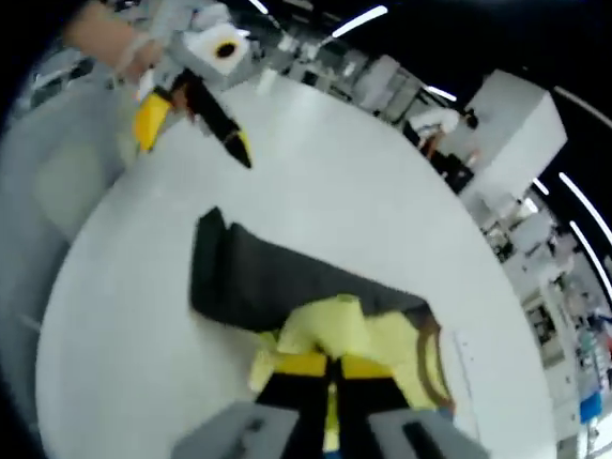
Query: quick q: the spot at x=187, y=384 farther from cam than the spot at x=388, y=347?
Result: no
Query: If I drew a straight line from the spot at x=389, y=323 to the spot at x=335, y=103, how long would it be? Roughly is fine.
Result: 136 cm
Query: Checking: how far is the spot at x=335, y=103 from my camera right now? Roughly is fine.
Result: 125 cm
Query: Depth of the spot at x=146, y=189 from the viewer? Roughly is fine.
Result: 25 cm
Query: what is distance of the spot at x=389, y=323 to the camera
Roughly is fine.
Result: 26 cm
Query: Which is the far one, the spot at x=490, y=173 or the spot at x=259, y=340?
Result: the spot at x=490, y=173
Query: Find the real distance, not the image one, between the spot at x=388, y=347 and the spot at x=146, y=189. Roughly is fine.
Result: 38 cm
